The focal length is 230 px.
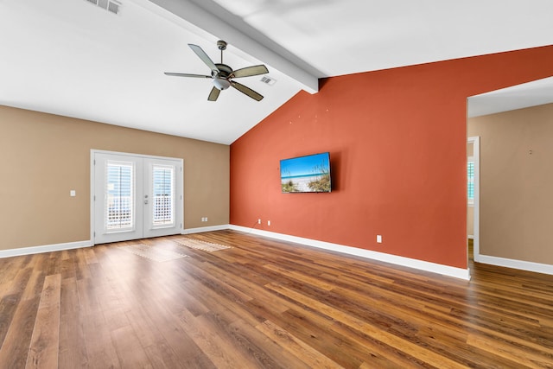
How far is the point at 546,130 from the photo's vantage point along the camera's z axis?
135 inches

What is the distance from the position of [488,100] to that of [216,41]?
407 centimetres

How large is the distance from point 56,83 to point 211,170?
13.0ft

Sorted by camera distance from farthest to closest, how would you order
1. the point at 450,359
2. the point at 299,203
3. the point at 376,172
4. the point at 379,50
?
1. the point at 299,203
2. the point at 376,172
3. the point at 379,50
4. the point at 450,359

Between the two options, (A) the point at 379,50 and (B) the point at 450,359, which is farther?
(A) the point at 379,50

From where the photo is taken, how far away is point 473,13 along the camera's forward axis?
240 cm

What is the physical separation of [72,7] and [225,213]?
574 centimetres

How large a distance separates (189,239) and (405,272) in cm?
477

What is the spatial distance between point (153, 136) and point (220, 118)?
192 cm

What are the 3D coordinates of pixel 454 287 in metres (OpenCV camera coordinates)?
(2.28, 1.32, 2.90)

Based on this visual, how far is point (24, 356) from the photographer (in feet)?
5.53

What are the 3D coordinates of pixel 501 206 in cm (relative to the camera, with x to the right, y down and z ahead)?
(380, 36, 382)

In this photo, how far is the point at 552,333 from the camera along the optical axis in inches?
77.8

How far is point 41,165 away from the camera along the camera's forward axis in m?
4.59

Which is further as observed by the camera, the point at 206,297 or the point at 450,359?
the point at 206,297

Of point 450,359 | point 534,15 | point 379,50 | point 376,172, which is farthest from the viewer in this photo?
point 376,172

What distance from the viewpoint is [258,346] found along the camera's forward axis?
180cm

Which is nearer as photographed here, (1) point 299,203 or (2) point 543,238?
(2) point 543,238

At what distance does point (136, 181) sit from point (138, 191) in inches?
10.6

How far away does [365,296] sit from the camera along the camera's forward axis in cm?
264

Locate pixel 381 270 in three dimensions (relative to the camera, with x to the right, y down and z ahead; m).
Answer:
(1.64, 1.34, 3.53)

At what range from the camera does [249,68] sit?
288 centimetres

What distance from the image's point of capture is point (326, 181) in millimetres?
4680
